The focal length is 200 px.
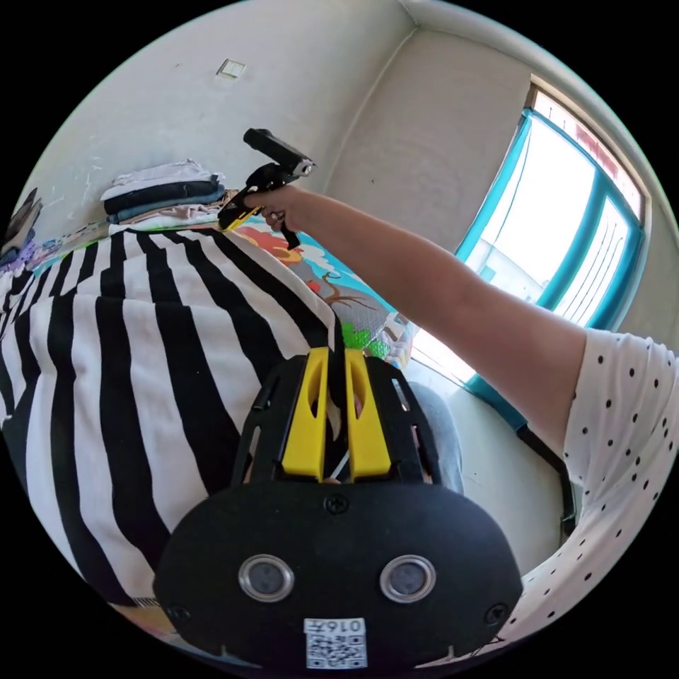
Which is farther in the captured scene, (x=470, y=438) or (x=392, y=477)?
(x=470, y=438)

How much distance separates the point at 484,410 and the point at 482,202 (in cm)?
170.2

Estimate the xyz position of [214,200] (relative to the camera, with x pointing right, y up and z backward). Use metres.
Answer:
(-0.418, 0.472, -0.467)

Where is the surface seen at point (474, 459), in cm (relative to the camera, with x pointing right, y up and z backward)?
(88.9, -76.8, -103.7)

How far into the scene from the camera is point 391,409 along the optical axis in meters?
0.080

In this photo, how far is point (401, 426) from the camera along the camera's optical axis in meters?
0.073

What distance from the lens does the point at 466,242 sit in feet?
3.851

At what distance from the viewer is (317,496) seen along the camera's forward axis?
0.153 feet

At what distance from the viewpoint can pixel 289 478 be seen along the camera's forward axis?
0.059m

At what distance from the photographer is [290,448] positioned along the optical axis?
2.57 inches

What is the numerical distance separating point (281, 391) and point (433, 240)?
157.6 centimetres

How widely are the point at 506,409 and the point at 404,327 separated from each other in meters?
2.023

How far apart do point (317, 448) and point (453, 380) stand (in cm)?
194.5

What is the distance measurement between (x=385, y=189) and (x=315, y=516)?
1.726m

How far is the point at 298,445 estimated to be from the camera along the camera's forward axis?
67mm

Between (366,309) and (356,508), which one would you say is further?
(366,309)

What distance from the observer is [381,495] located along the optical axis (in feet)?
0.152

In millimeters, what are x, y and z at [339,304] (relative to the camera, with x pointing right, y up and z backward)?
(-4, 67, -322)

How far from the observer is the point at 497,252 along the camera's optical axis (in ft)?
4.075

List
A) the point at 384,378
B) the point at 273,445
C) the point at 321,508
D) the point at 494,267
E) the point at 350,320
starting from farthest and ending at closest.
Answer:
the point at 494,267 > the point at 350,320 > the point at 384,378 > the point at 273,445 > the point at 321,508

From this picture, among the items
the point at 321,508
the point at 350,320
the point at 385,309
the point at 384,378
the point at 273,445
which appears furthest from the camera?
the point at 385,309

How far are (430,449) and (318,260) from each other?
0.461 m

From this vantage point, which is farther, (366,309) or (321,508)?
(366,309)
